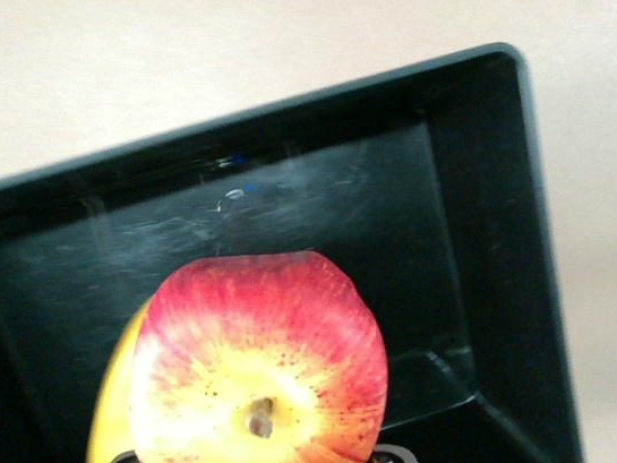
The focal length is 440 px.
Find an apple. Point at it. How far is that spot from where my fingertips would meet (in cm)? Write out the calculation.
Where the fingertips would meet: pixel (270, 424), depth ~ 16.4 cm
Apple: pixel (257, 395), depth ~ 9.9 cm
Forward = object depth - fingertip depth = 9.9 - 16.4 = -6.5 cm
Right of the fingertips ~ 0.1 cm
Down from the fingertips ~ -3.1 cm
Total distance = sqrt(forward**2 + right**2 + down**2) = sqrt((-6.5)**2 + 0.1**2 + (-3.1)**2) = 7.2 cm
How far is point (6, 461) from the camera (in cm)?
25.3
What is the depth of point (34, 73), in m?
0.257
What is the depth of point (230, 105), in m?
0.272
